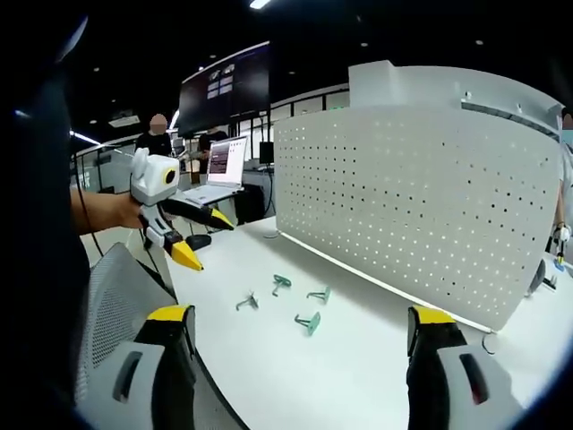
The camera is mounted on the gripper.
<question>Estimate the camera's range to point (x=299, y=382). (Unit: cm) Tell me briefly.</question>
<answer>Roughly 18.7 centimetres.</answer>
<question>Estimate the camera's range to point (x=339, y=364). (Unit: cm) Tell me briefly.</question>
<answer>Roughly 21.2 centimetres.</answer>
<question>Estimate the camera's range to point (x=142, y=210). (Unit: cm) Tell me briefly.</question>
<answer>Roughly 21.2 centimetres.</answer>
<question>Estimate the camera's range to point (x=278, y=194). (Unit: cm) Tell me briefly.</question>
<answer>Roughly 60.1 centimetres.</answer>
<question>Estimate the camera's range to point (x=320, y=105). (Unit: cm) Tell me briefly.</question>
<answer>Roughly 375.4 centimetres.</answer>
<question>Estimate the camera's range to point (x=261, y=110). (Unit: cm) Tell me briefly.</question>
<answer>Roughly 61.5 centimetres.</answer>
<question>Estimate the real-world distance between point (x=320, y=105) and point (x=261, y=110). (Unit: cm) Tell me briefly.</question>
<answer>Around 390.6 centimetres, point to point.</answer>
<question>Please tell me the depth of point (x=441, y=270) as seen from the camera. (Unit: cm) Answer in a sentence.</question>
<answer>It's roughly 26.2 centimetres from the lens.</answer>
